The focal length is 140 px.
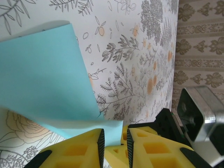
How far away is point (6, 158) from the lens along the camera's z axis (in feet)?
0.268

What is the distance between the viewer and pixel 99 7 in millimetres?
139

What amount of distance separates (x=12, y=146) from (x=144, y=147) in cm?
8.0

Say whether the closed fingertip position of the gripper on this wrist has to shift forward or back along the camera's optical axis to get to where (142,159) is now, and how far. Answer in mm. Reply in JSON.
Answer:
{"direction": "back", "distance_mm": 37}

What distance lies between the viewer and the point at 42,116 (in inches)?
3.88

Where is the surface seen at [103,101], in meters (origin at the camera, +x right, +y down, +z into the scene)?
(-0.011, 0.021, 0.163)

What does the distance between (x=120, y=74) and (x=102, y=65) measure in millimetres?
45

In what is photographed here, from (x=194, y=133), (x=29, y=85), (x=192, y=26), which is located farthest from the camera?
(x=192, y=26)

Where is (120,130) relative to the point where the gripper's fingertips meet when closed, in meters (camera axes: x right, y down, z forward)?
(0.005, 0.012, 0.045)

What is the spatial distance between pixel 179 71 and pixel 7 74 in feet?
2.213

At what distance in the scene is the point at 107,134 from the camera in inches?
5.38

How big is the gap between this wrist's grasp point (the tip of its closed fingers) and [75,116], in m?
0.049

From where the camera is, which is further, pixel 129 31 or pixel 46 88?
pixel 129 31

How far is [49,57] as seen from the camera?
0.323ft

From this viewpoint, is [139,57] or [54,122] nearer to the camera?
[54,122]

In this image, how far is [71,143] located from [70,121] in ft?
0.167

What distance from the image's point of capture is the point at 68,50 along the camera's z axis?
112mm

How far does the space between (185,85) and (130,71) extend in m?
0.524

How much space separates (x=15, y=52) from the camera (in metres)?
0.080

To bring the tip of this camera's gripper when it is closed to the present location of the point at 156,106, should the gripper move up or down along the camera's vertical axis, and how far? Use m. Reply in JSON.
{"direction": "down", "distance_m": 0.029}

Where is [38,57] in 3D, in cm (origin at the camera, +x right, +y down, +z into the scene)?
(-5.1, -1.8, 9.1)

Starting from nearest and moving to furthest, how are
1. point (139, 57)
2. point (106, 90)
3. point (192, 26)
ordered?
point (106, 90), point (139, 57), point (192, 26)

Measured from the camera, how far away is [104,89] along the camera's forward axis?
162 mm

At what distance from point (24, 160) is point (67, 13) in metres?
0.111

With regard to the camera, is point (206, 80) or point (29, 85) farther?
point (206, 80)

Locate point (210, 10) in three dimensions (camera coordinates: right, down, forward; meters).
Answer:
(0.377, -0.286, 0.525)

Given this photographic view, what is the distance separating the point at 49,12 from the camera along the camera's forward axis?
95 millimetres
